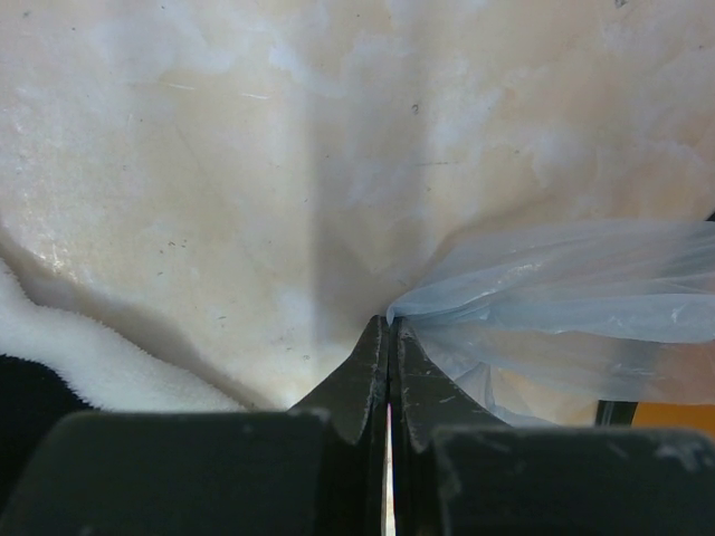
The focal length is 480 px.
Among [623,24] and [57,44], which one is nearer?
[57,44]

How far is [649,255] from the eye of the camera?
16.1cm

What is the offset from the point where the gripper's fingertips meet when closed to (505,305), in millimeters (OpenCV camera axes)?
(40, -7, 11)

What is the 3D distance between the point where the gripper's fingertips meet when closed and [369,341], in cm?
2.1

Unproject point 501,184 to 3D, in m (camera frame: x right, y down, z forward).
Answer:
(0.043, -0.025, 0.141)

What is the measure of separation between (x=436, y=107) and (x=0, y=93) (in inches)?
3.95

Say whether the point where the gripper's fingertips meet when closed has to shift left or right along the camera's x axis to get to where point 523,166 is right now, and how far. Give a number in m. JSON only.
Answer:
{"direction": "right", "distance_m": 0.039}

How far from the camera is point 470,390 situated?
0.572 feet

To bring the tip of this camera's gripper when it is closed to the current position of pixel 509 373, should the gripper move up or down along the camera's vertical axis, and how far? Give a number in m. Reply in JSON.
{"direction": "down", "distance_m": 0.020}

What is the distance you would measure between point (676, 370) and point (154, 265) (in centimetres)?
18.9

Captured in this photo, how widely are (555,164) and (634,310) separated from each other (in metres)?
0.066

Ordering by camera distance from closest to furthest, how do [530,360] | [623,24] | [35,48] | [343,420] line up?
[343,420] → [35,48] → [623,24] → [530,360]

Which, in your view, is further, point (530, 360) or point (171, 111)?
point (530, 360)

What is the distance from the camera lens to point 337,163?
0.424 feet

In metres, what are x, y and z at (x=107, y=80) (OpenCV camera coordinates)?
(-0.056, -0.042, 0.112)

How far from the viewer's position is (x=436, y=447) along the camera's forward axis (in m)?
0.038

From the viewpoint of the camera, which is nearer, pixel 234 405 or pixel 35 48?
pixel 35 48

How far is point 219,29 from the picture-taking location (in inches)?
4.39

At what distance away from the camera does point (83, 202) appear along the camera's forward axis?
121 mm

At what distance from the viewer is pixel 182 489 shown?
33mm

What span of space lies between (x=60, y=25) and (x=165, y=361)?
8.7 cm

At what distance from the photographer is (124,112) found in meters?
0.115

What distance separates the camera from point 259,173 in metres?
0.126

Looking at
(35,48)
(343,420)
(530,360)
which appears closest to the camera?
(343,420)

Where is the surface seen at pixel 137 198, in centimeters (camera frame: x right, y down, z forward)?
(-5.4, -1.7, 12.3)

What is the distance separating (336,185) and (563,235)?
0.251ft

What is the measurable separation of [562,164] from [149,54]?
0.377 ft
